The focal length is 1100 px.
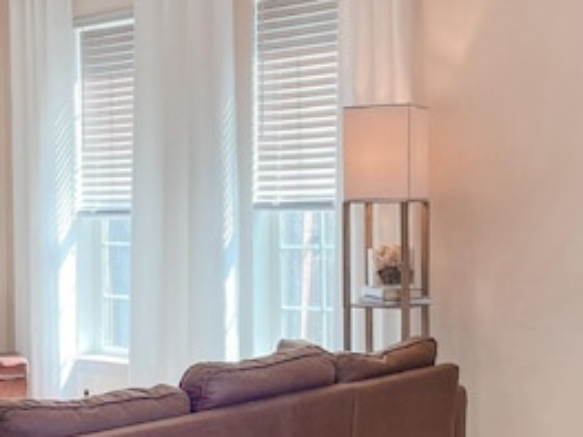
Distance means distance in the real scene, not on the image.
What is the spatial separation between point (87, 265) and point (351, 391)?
120 inches

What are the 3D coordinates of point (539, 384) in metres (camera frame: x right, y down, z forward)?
(1.02, 0.69, 4.65)

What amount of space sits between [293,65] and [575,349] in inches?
74.6

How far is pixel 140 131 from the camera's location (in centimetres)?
582

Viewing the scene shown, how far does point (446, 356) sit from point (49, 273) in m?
2.50

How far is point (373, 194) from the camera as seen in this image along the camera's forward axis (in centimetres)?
455

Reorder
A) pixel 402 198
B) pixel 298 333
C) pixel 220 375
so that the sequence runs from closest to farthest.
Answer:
pixel 220 375, pixel 402 198, pixel 298 333

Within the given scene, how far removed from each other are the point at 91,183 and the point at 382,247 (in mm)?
2188

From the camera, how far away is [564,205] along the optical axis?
458cm

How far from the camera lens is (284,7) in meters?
5.44

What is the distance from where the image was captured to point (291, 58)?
5410 millimetres

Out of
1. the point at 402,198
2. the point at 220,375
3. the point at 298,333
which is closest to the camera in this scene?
the point at 220,375

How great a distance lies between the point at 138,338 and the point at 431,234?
175 cm

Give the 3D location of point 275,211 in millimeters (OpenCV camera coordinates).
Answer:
(-81, -32, 5484)

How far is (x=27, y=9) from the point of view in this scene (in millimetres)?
6379

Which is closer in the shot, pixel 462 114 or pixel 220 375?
pixel 220 375

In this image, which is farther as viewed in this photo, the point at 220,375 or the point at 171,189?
the point at 171,189

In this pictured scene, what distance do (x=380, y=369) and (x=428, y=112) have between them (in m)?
1.36

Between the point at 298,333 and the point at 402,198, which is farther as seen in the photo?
the point at 298,333

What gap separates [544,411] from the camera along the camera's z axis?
464 cm

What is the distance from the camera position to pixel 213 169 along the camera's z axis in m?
5.51

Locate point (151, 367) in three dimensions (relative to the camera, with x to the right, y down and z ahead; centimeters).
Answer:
(-74, 78, 574)

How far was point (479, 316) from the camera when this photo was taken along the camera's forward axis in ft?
15.8
